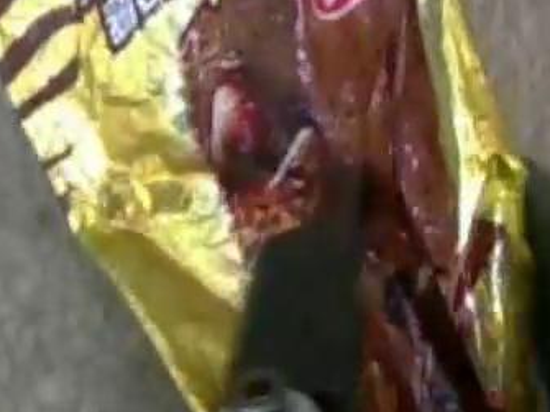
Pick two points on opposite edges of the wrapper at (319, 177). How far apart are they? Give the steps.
Real size ≈ 5.8 cm
Edges: (109, 273), (491, 100)
Size in the image = √((491 - 109)² + (273 - 100)²) = 419 px
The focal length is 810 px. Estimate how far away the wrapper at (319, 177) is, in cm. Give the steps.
Depth = focal length × real size / size in the image = 810 × 5.8 / 419 = 11.2 cm
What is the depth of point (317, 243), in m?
0.11
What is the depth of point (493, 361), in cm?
11.0
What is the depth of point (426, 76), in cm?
11.7
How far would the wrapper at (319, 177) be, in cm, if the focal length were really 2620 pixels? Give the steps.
Depth = focal length × real size / size in the image = 2620 × 5.8 / 419 = 36.3 cm
